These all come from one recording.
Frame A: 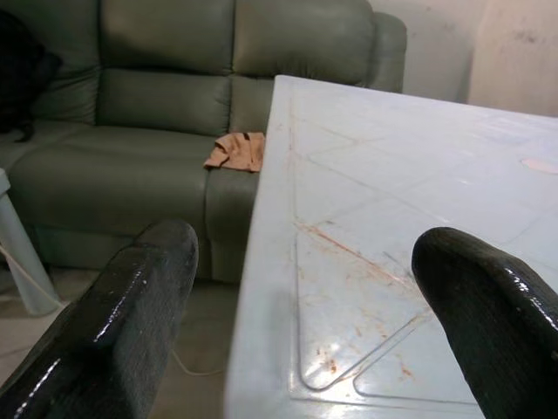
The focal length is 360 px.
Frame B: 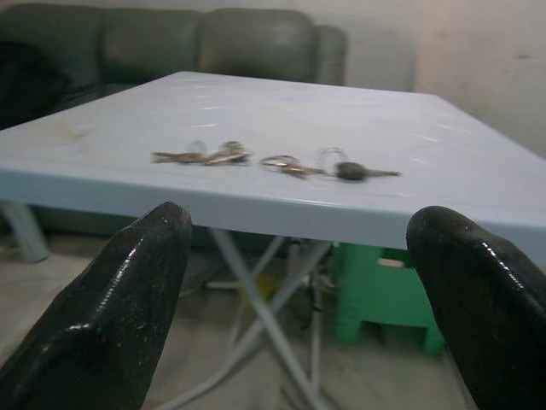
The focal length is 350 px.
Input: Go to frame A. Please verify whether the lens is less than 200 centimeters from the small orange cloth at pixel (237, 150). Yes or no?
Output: Yes.
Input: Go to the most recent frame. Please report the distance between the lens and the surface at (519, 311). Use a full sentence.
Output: The surface at (519, 311) is at a depth of 6.1 centimeters.
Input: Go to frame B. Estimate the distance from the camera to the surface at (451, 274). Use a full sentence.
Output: Looking through the camera, the surface at (451, 274) is about 8.0 centimeters away.
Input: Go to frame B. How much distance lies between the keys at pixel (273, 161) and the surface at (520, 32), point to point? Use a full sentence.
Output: The segment joining the keys at pixel (273, 161) and the surface at (520, 32) has a length of 88.2 centimeters.
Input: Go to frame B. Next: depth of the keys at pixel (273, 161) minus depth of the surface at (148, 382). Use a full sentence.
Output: The distance from the camera to the keys at pixel (273, 161) exceeds that to the surface at (148, 382) by 35.5 centimeters.
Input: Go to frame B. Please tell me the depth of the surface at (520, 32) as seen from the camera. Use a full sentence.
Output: Measured from the camera, the surface at (520, 32) is 89.7 centimeters away.
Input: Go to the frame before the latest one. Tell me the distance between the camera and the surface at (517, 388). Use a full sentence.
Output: The surface at (517, 388) sits 6.5 centimeters from the camera.
